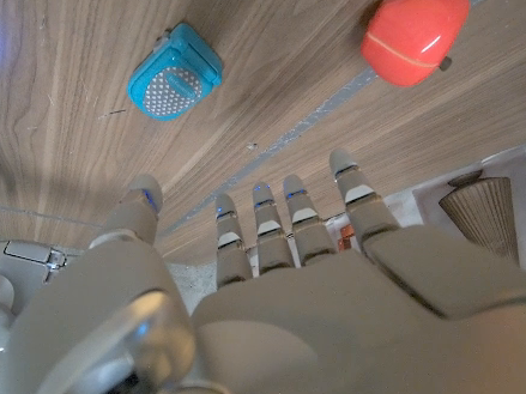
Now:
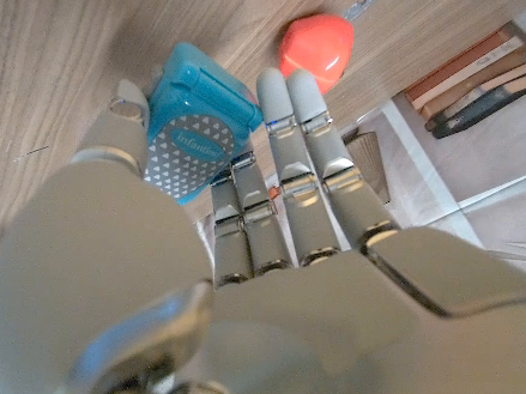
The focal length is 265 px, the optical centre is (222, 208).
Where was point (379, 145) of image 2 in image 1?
[512, 195]
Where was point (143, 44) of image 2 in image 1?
[212, 10]
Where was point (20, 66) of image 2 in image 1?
[107, 20]
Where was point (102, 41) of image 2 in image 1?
[175, 1]
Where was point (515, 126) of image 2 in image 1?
out of view
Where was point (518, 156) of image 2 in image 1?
out of view
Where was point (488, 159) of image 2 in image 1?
out of view
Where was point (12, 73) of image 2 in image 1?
[101, 27]
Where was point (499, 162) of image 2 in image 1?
out of view
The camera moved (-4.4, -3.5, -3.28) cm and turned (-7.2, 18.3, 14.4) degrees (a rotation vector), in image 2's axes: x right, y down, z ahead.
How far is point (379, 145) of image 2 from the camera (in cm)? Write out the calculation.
Match in image 1: (512, 195)
Lens distortion: small, but non-square pixels can throw off triangulation
Depth ≈ 42.9 cm
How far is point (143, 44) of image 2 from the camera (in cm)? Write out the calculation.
Match in image 1: (212, 10)
Lens distortion: small, but non-square pixels can throw off triangulation
Depth ≈ 19.8 cm
